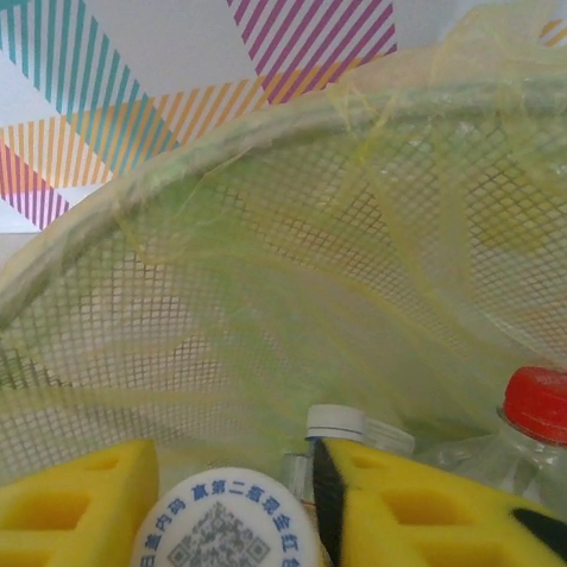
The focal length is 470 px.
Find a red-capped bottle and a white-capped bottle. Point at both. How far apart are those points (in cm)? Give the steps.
Red-capped bottle: at (554, 405), depth: about 16.7 cm
White-capped bottle: at (228, 528), depth: about 6.9 cm
Difference across the image: about 11.8 cm
Depth difference = 16.7 - 6.9 = 9.8 cm
Total distance = sqrt(difference across the image^2 + depth difference^2) = sqrt(11.8^2 + 9.8^2) = 15.3 cm
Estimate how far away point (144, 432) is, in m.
0.183
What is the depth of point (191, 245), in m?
0.134
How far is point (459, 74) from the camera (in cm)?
9.8
